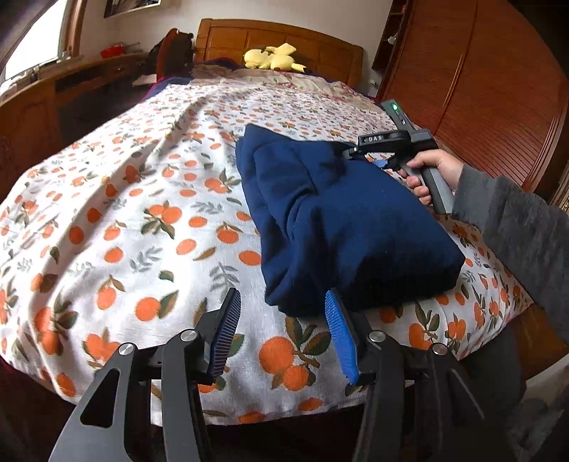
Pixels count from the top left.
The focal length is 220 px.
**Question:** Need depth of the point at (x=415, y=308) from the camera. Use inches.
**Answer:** 7

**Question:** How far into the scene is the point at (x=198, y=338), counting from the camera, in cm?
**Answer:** 7

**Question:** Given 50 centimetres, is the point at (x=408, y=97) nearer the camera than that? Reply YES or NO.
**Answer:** NO

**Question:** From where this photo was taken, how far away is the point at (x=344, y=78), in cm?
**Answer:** 157

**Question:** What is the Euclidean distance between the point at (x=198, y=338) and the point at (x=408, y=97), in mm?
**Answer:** 1811

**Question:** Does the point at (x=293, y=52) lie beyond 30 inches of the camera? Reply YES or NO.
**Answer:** YES

